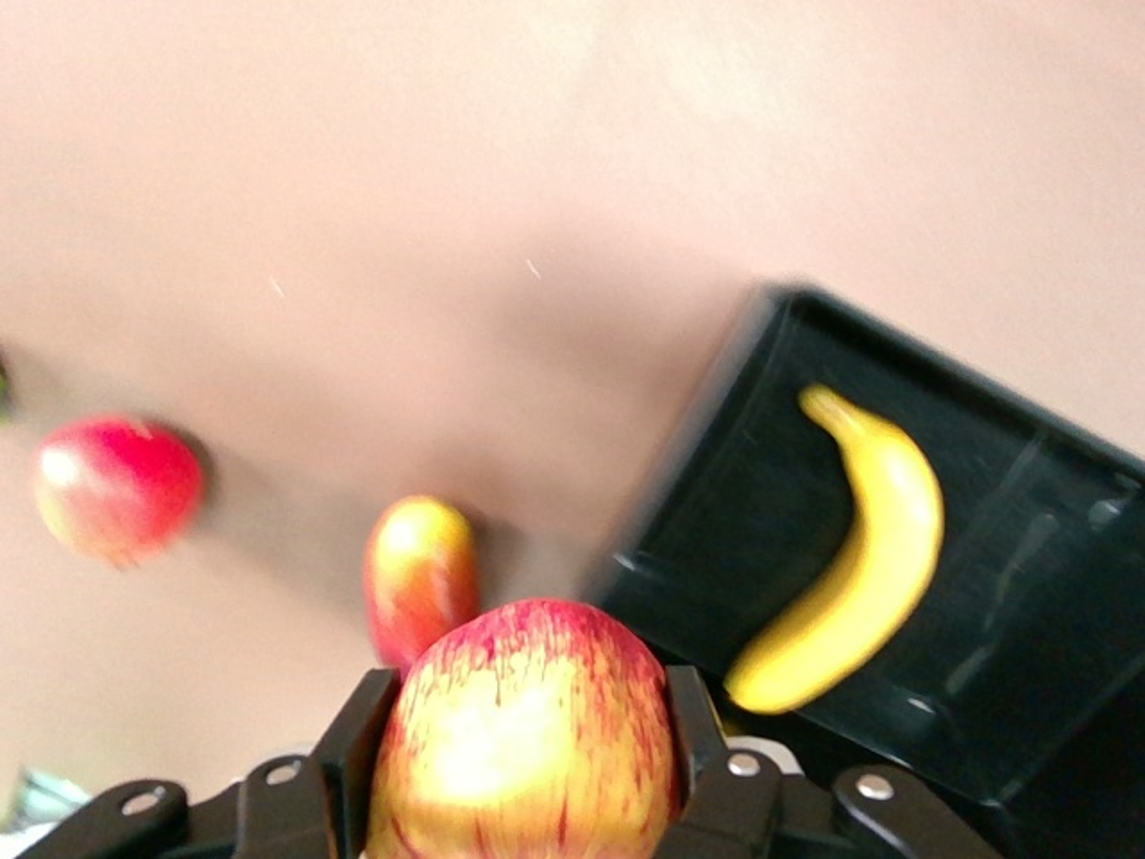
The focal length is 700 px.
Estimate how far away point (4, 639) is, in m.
0.493
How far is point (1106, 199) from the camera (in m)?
0.318
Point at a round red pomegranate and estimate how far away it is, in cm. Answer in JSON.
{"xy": [117, 489], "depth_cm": 36.7}
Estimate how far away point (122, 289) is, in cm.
39.2
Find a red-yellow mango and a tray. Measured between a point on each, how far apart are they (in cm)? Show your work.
Red-yellow mango: at (421, 577), depth ≈ 37.9 cm
Tray: at (1056, 718), depth ≈ 41.1 cm
Gap in the image plane ≈ 38.3 cm
Depth gap = 41.1 - 37.9 = 3.2 cm
Total distance = √(gap in the image plane² + depth gap²) = √(38.3² + 3.2²) = 38.4 cm
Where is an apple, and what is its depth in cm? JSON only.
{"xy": [523, 725], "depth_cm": 12.5}
